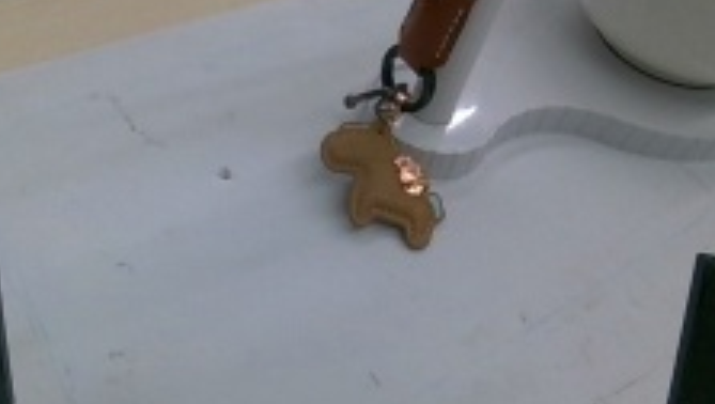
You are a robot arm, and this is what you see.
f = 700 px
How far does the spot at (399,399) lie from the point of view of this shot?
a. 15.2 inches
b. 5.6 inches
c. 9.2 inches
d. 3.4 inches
c.
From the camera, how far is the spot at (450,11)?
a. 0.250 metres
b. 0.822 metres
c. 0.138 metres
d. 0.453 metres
a.
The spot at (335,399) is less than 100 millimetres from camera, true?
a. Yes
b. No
b.
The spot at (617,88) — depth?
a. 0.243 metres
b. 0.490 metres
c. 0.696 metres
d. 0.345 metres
d.
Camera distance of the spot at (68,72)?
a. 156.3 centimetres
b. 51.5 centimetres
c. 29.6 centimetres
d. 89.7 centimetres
c.
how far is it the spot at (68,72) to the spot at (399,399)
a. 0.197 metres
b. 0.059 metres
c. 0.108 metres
a.
